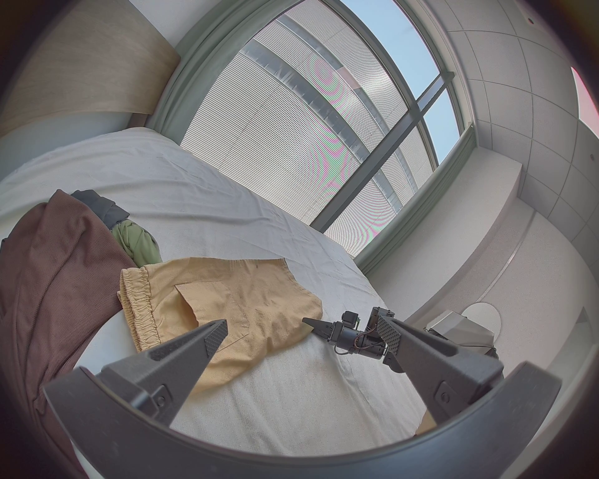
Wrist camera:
Operator: Give me the depth of the spot at pixel (392,213).
Robot: Depth: 178cm.
Operator: Any idea how far the spot at pixel (239,384) is from the spot at pixel (375,286)?
Robot: Around 213cm, point to point.
Operator: Which of the spot at pixel (368,237) and the spot at pixel (318,240) is at the front, depth-wise?
Robot: Going with the spot at pixel (318,240).
